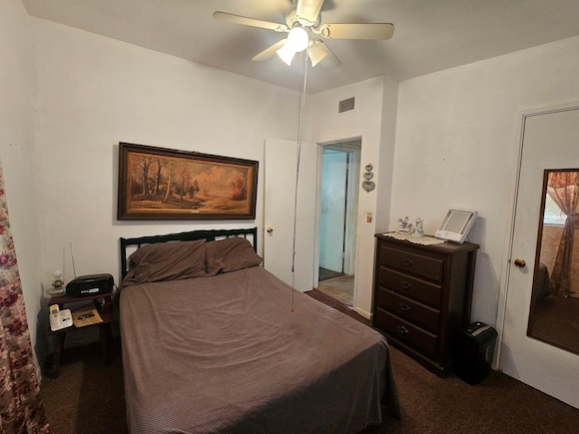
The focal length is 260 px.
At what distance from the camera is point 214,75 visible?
2770 millimetres

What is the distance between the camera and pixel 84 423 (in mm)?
1655

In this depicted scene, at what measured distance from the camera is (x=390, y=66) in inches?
98.0

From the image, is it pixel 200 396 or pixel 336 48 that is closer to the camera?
pixel 200 396

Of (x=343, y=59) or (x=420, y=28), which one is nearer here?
(x=420, y=28)

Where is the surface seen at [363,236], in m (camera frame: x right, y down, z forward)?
(0.88, 0.23, 3.03)

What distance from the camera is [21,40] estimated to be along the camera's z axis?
1829 millimetres

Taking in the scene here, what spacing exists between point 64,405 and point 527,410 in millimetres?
3181

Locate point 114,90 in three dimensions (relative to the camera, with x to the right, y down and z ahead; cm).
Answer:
(-159, -115, 233)

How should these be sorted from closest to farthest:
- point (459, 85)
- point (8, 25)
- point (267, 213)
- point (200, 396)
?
point (200, 396) < point (8, 25) < point (459, 85) < point (267, 213)

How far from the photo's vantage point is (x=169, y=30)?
6.87ft

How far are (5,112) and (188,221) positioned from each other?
153cm

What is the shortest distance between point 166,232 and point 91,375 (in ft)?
4.12

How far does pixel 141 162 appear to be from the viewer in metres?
2.43

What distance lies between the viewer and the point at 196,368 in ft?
4.27

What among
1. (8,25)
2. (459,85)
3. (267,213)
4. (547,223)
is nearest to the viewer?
(8,25)

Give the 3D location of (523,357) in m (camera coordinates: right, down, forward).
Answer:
(1.91, 1.14, 2.09)

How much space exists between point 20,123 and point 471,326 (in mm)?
3782

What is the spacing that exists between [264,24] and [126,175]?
1.76 m

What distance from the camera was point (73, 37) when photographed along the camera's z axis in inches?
84.0

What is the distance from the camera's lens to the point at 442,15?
1707 mm

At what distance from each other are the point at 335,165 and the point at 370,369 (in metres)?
3.35

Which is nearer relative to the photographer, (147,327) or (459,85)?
(147,327)
